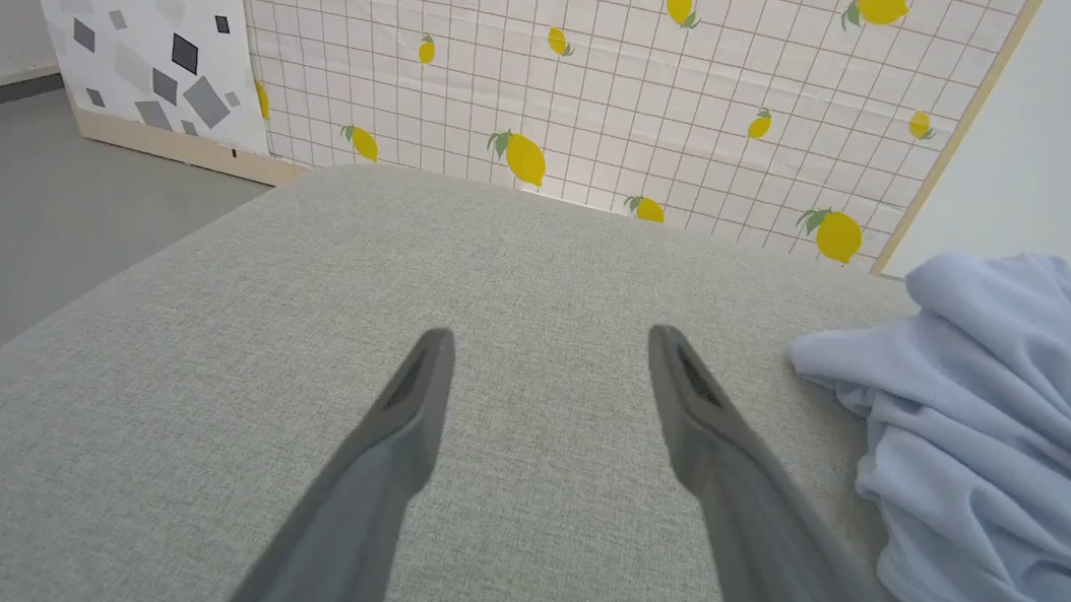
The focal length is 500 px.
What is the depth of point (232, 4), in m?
0.917
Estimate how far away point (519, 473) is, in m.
0.205
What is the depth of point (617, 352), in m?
0.270
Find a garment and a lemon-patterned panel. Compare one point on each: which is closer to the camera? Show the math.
Garment: pixel (1010, 437), depth ≈ 17.7 cm
Lemon-patterned panel: pixel (595, 81), depth ≈ 84.8 cm
Comparison: 17.7 < 84.8
Closer: garment
